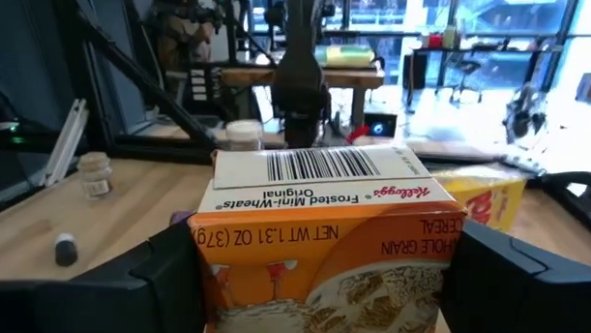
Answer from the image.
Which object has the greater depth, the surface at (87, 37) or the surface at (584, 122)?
I'd go with the surface at (584, 122).
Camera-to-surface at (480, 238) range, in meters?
The depth is 0.07 m.
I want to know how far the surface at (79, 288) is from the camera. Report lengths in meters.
About 0.04 m from the camera.
